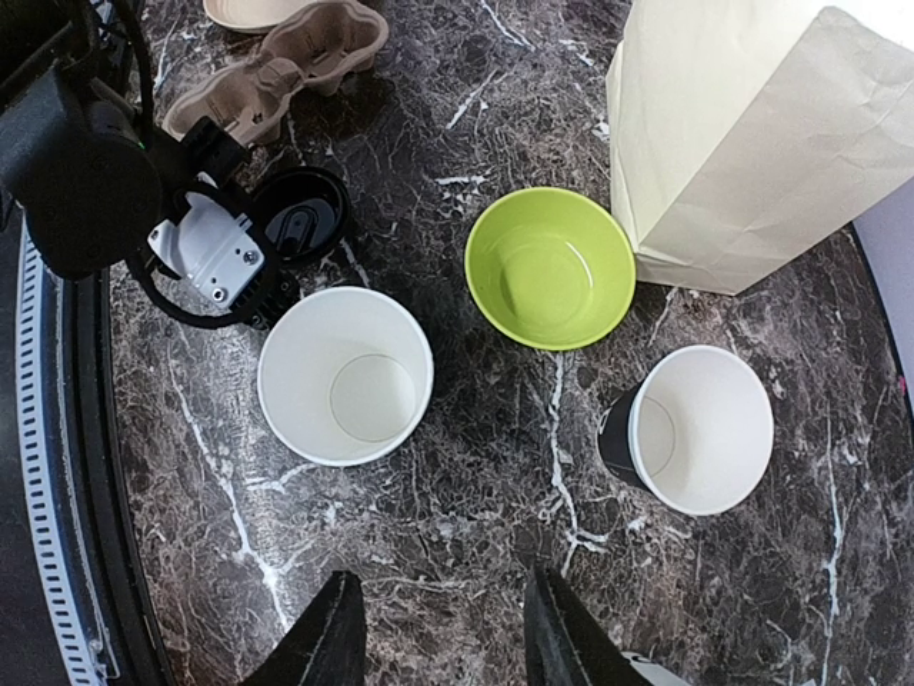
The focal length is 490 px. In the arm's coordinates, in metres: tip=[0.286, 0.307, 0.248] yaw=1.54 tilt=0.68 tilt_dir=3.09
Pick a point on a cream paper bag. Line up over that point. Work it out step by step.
Cream paper bag: at (763, 113)
Where the gripper would land: (440, 501)
Error right in the picture ≈ 0.130 m
Error up in the picture ≈ 0.155 m
Picture right, in the arm's axes = (cos(yaw), sin(yaw)) = (cos(1.54), sin(1.54)) = (0.031, 1.000)
Picture up, in the arm's axes = (-sin(yaw), cos(yaw)) = (-1.000, 0.031)
Move = error right * picture right + error up * picture up = 0.130 * (0.031, 1.000) + 0.155 * (-1.000, 0.031) = (-0.151, 0.135) m
Goal = tip + move = (0.286, 0.307) + (-0.151, 0.135) = (0.135, 0.442) m
Distance to move = sqrt((-0.151)^2 + 0.135^2) = 0.203 m
Lined up already (within 0.02 m)? 0.203 >= 0.02, so no
